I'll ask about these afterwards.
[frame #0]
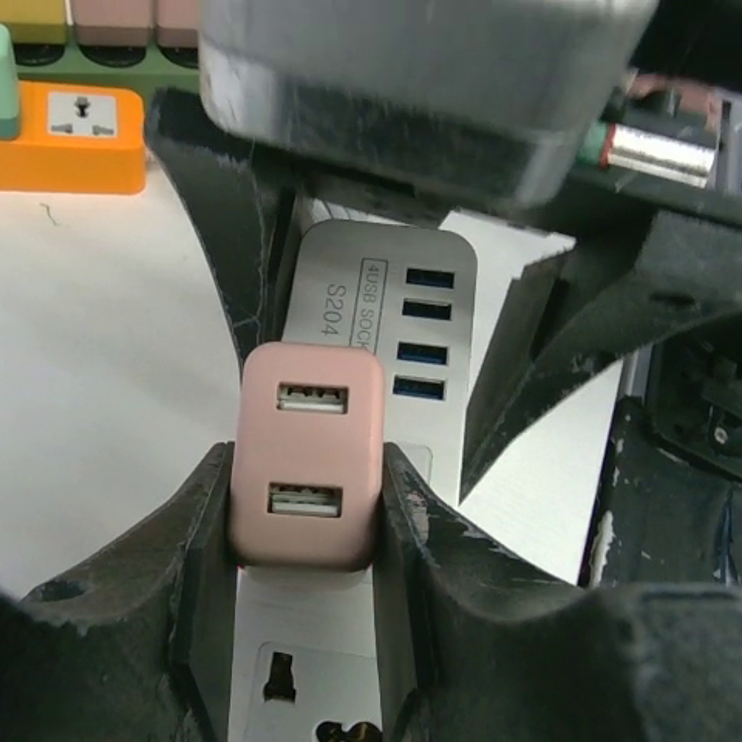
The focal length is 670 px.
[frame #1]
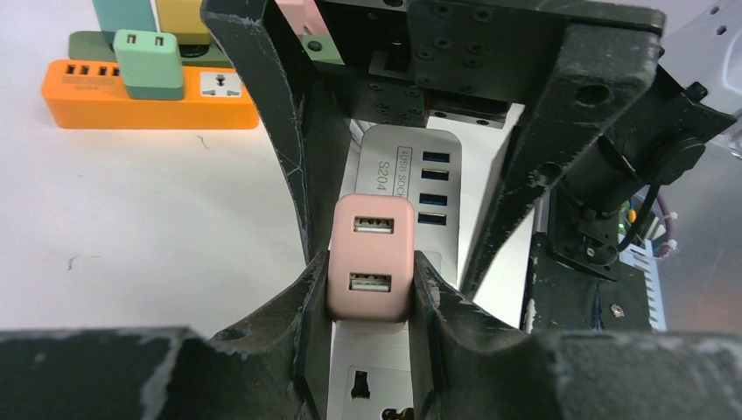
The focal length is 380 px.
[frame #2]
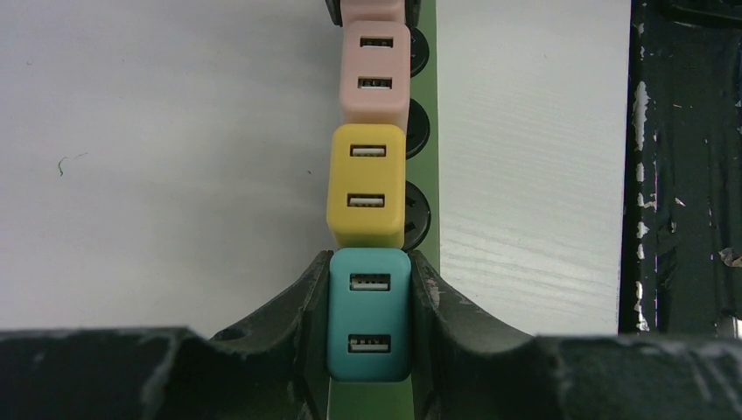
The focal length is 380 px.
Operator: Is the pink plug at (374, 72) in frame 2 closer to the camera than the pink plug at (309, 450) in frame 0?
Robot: No
